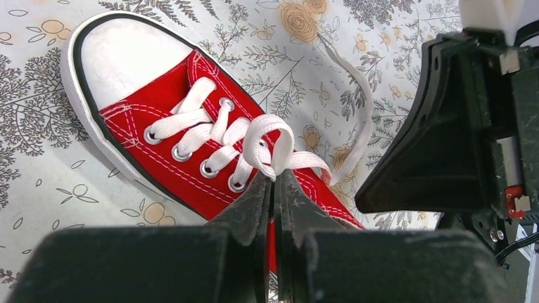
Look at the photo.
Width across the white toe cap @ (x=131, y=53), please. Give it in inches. 2.0
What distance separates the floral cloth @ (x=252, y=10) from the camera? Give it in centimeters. 26.9
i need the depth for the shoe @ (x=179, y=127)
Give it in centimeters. 15.4
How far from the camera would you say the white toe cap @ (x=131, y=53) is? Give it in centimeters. 15.9
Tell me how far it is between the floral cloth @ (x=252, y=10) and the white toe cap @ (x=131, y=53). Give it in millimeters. 140
